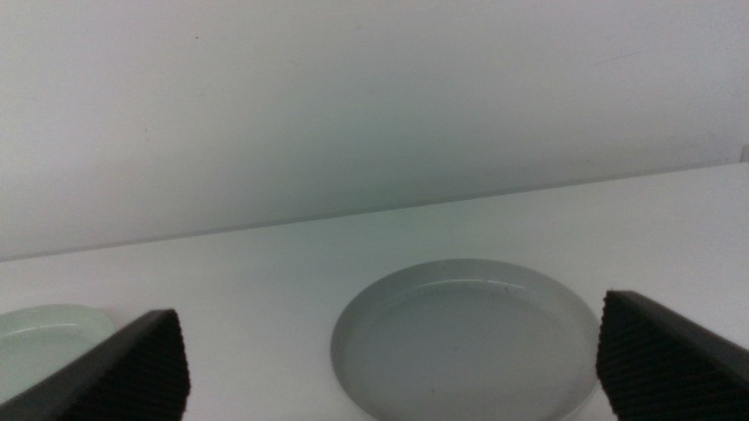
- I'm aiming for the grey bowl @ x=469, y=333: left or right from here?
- Right.
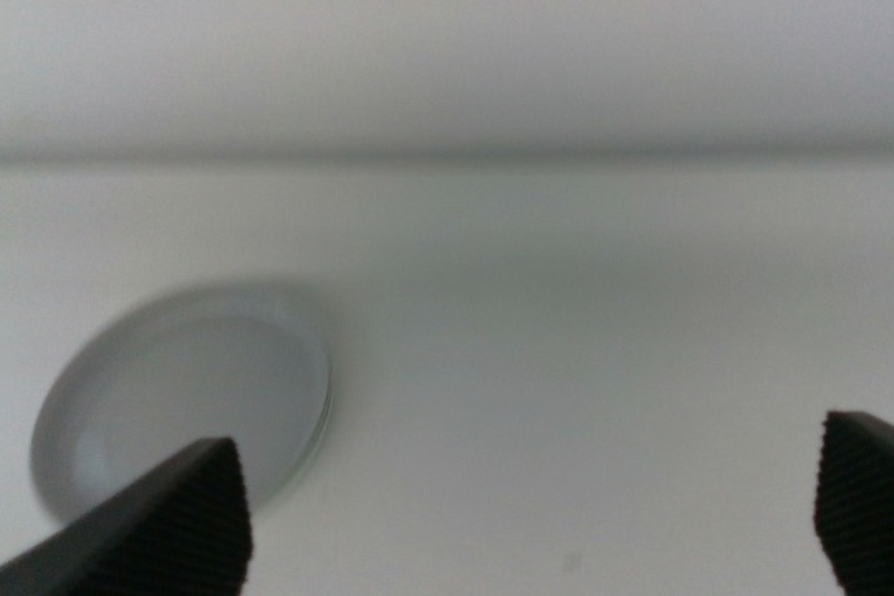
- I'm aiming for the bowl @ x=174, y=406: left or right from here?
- Left.
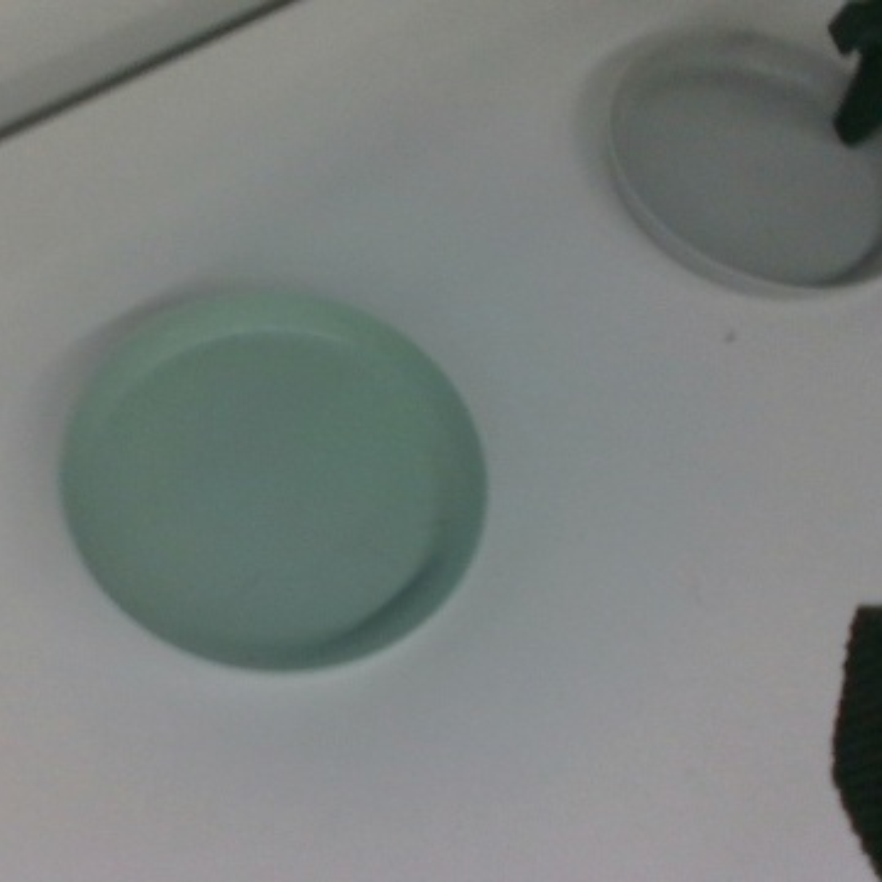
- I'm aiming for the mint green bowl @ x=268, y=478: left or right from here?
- Left.
